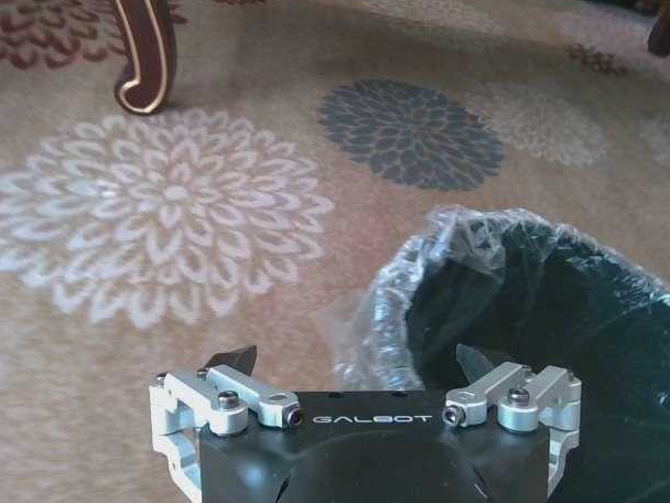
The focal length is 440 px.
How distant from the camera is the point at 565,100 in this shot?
1.101 m

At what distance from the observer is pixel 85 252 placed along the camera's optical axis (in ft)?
1.755

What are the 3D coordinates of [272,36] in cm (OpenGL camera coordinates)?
(-14.6, 50.5, -102.4)

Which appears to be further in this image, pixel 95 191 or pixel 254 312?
pixel 95 191

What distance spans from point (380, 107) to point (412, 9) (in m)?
0.641

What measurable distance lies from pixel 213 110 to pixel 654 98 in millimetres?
1222

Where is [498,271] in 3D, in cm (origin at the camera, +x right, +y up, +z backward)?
(11.6, -1.5, -30.9)

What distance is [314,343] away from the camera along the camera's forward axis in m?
0.511

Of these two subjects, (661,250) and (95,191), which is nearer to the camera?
(95,191)

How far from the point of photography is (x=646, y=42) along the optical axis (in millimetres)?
1568

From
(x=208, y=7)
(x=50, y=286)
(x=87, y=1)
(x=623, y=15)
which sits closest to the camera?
(x=50, y=286)

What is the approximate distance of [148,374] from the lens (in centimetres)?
45.1

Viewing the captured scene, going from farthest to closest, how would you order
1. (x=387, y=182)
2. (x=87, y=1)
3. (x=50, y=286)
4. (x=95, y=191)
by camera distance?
(x=87, y=1) → (x=387, y=182) → (x=95, y=191) → (x=50, y=286)

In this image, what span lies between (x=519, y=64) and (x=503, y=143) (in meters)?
0.452

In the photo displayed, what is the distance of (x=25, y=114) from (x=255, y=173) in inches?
14.67

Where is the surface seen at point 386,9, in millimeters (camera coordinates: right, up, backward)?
(153, 722, -1295)

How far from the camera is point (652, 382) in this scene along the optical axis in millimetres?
283

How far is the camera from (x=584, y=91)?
1168 millimetres

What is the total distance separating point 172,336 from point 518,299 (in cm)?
36.0

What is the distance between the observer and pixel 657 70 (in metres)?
1.389

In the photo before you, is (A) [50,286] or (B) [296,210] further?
(B) [296,210]

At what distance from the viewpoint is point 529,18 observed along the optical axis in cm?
150.6

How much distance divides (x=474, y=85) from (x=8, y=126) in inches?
37.49
